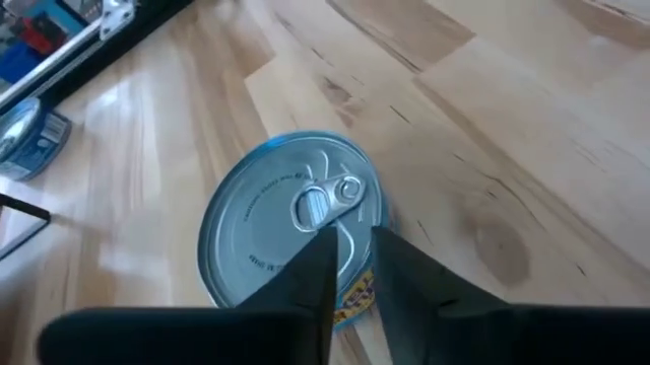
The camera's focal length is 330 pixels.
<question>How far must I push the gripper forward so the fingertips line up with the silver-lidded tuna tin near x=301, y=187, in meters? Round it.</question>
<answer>Around 0.04 m forward.</answer>
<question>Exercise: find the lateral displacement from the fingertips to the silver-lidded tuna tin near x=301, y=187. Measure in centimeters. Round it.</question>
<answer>2 cm to the left, more or less.</answer>
